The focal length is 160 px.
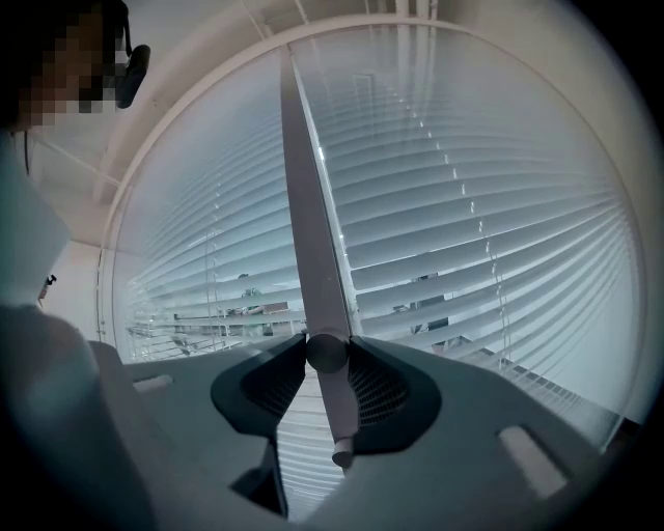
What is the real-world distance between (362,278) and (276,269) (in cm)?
10.5

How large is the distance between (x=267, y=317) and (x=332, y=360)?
11.5 centimetres

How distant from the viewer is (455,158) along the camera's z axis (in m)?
0.14

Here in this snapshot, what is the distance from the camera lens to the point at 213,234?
226mm

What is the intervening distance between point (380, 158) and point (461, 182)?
0.321 feet

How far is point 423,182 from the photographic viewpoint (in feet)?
0.48

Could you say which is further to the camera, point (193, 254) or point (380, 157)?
point (193, 254)

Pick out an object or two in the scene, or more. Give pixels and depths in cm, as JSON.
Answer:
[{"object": "tilt wand", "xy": [310, 228], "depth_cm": 11.4}]

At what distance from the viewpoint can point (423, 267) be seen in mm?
133

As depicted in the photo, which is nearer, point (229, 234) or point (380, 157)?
point (380, 157)

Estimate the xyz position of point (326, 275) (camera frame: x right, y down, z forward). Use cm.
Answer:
(-0.4, 1.0, 10.9)

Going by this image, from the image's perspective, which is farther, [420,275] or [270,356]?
[420,275]

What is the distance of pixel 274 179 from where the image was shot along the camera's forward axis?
8.02 inches

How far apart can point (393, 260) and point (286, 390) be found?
0.430ft

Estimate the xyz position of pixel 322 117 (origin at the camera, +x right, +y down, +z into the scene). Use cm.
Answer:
(-1.4, -21.4, 18.5)

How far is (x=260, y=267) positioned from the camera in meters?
0.19

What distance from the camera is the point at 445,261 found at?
0.13m

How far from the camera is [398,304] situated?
0.13m
